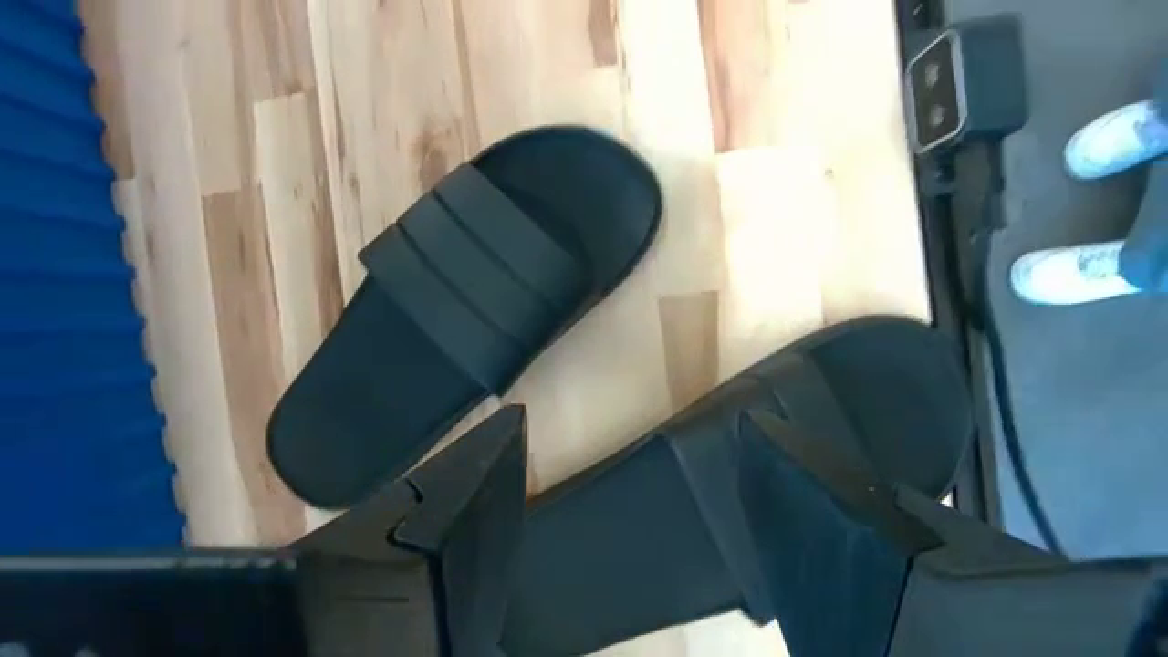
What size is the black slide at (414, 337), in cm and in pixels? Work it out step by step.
Real size ≈ 25.8 cm
Opposite edges: (274, 462), (626, 149)
Apparent size = √((626 − 274)² + (462 − 149)²) = 471 px
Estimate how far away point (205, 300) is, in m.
0.363
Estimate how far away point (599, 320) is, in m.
0.321
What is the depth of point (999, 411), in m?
0.283
